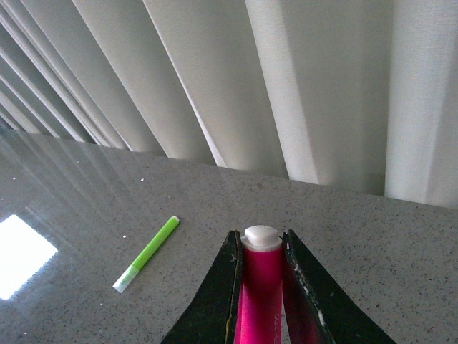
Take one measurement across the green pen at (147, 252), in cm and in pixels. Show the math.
Actual size ≈ 13.2 cm
Opposite edges: (116, 290), (177, 217)
Size in the image = √((177 - 116)² + (290 - 217)²) = 95 px
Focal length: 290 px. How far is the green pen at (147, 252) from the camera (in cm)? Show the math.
Depth = focal length × actual size / size in the image = 290 × 13.2 / 95 = 40.3 cm
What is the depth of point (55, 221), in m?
0.58
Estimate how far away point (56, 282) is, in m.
0.45
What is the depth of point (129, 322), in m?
0.35
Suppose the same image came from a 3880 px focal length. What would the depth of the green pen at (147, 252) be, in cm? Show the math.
Depth = focal length × actual size / size in the image = 3880 × 13.2 / 95 = 539.1 cm
